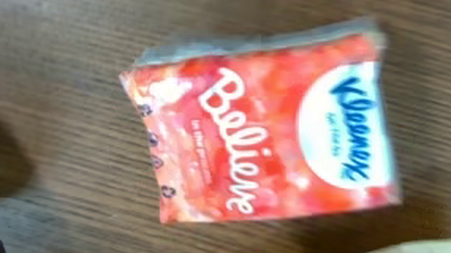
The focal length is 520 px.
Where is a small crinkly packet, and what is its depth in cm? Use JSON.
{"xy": [258, 106], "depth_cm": 13.4}
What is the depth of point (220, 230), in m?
0.183
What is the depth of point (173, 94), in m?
0.137
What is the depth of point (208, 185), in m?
0.143
